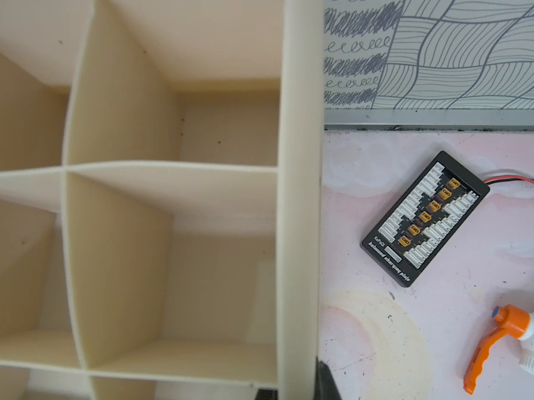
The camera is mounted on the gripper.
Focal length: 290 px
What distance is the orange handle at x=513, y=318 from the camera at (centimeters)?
28.9 cm

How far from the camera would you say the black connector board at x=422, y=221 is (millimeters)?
325 mm

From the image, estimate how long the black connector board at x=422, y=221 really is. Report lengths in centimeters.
14.3 cm

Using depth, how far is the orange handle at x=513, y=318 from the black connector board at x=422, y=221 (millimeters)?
124 mm

